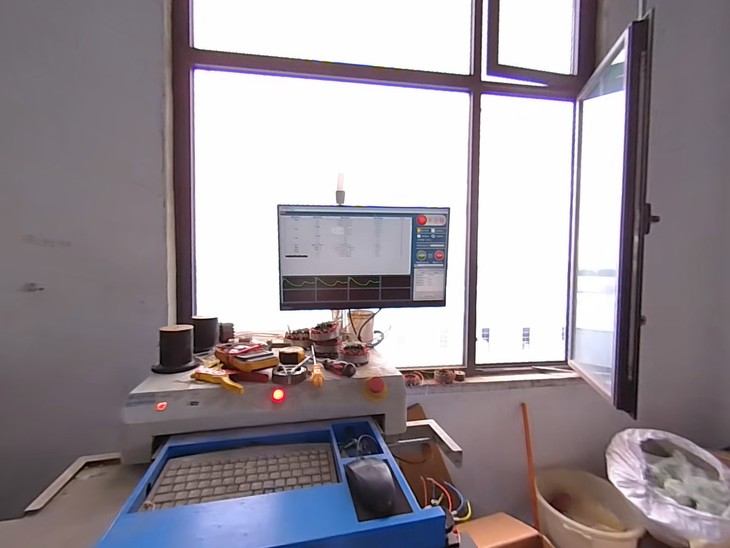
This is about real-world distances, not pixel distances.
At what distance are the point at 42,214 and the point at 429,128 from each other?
182.7 cm

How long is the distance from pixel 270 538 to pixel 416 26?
206.0 cm

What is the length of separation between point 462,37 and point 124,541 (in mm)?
2061

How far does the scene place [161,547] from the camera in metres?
0.40

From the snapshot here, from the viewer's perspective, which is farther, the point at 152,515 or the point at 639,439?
the point at 639,439

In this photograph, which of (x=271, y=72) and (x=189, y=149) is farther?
(x=271, y=72)

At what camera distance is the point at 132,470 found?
24.41 inches

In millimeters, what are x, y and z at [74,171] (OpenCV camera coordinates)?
(-1380, -488, 1519)

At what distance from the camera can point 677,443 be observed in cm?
129.4

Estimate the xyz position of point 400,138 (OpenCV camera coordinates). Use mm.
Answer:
(198, -746, 1764)

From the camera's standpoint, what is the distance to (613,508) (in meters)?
1.42

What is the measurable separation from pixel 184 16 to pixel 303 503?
6.040ft

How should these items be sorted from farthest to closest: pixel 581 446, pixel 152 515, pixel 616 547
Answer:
pixel 581 446
pixel 616 547
pixel 152 515

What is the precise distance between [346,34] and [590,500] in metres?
2.56

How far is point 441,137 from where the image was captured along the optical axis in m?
1.68

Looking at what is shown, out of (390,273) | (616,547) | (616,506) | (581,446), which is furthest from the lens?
(581,446)

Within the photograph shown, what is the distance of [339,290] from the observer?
35.84 inches

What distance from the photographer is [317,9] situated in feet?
5.25

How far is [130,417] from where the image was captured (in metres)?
0.63

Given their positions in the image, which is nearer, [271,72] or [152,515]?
[152,515]

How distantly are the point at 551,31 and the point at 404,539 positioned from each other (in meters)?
2.20

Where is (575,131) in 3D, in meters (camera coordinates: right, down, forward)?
(1.084, -0.732, 1.646)

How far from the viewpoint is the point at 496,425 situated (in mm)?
1516
